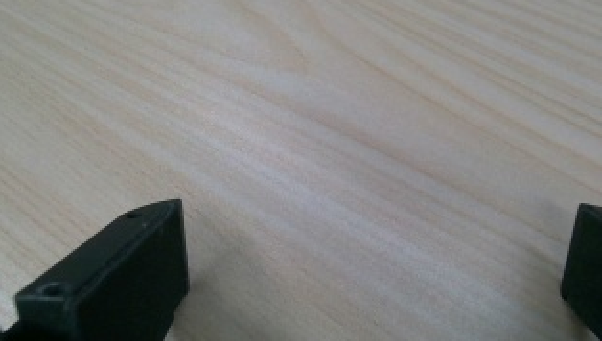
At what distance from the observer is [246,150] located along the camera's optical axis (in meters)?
0.119

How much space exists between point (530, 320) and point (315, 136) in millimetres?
72

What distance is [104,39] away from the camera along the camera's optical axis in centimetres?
14.5

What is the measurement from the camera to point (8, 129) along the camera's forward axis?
0.420 feet

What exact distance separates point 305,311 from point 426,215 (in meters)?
0.039

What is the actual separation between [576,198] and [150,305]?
10.5cm

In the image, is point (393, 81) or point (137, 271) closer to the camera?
point (137, 271)

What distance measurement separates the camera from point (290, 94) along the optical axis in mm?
128

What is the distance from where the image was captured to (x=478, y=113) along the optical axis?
0.395 ft

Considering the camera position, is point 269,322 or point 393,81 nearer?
point 269,322

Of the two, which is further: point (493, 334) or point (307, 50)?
point (307, 50)

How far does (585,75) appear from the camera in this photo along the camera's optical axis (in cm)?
12.5

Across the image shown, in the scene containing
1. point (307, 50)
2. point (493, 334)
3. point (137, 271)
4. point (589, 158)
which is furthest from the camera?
point (307, 50)

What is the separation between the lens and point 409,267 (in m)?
0.099

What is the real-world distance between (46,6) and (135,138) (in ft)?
0.233

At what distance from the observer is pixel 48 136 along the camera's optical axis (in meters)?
0.126

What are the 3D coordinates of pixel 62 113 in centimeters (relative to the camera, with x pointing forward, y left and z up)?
(13.0, 7.0, 1.7)

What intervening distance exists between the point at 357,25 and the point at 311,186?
0.063 m

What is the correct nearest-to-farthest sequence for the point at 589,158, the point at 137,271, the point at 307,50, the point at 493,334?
the point at 137,271
the point at 493,334
the point at 589,158
the point at 307,50

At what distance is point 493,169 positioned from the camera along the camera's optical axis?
0.111 m

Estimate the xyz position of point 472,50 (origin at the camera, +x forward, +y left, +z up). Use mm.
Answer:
(133, -56, 39)

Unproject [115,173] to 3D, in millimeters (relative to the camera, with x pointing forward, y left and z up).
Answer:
(118, 50, -1)
